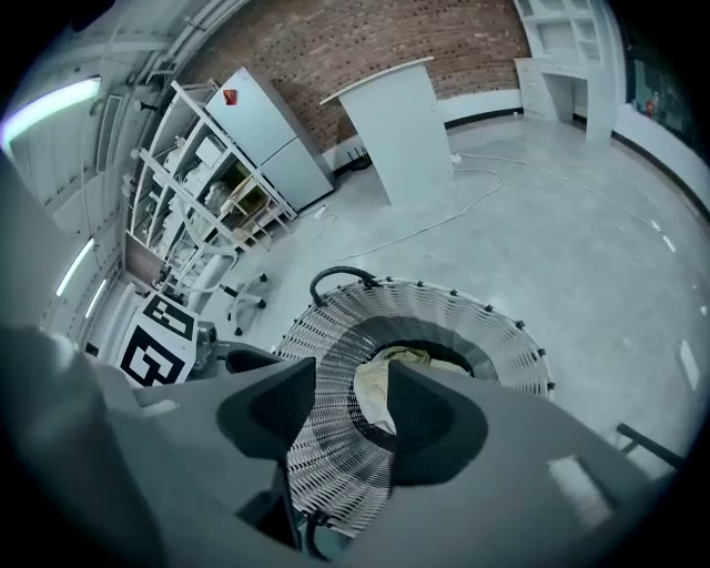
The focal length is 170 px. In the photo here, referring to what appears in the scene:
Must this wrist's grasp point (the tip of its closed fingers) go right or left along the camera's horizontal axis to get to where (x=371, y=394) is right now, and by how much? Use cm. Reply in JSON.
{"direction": "right", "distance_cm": 5.5}

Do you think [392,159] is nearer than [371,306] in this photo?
No

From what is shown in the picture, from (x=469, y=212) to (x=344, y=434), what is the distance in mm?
1019

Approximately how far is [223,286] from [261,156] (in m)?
1.227

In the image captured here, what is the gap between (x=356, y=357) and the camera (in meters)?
0.438

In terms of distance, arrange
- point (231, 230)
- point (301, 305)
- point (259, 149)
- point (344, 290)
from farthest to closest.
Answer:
point (231, 230) → point (259, 149) → point (301, 305) → point (344, 290)

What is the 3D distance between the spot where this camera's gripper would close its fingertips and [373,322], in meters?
0.286

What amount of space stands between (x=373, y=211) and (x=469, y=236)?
2.169 ft

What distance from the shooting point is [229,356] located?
0.552 feet

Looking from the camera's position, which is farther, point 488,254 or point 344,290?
point 488,254

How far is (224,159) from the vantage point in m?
1.158

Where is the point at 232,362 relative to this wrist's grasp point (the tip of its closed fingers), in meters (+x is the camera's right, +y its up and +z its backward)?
(-0.144, -0.052, -0.064)

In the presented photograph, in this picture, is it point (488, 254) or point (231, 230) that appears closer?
point (488, 254)

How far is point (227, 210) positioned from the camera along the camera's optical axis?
5.067 feet

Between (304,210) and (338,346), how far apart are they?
5.731 ft

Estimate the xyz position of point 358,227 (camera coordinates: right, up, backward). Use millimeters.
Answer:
(39, 335, -1075)

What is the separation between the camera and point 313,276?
1.028 meters

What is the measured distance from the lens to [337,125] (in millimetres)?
1501

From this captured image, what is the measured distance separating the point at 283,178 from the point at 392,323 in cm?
173.5

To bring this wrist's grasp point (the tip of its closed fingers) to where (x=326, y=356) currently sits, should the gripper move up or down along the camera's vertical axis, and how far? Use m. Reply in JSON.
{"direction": "down", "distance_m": 0.142}

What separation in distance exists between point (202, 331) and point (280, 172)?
175.8 cm

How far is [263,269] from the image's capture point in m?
1.492

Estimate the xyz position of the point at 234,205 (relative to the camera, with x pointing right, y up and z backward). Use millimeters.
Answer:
(-1319, 814, -1553)

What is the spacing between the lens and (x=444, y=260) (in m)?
0.652

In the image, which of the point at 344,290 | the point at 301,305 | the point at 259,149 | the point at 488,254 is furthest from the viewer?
the point at 259,149

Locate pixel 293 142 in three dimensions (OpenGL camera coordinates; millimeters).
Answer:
(-526, 1207, -1194)

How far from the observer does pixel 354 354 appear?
43.3 centimetres
